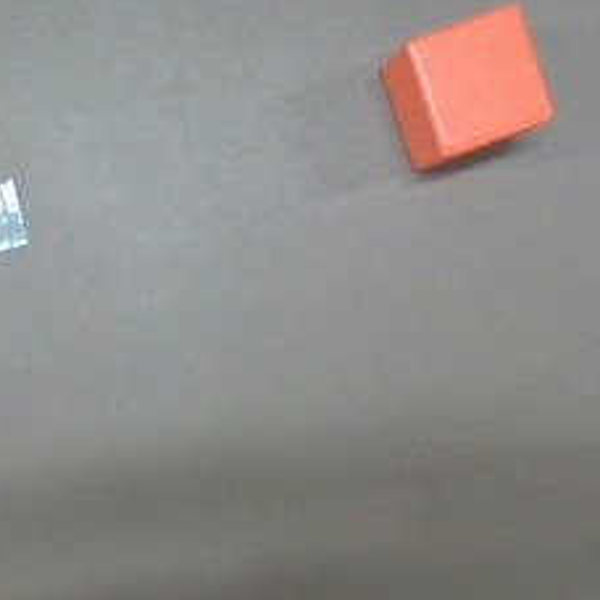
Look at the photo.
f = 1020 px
width across the orange-red cube (metres): 0.061
sensor-to-orange-red cube distance (metres): 0.411
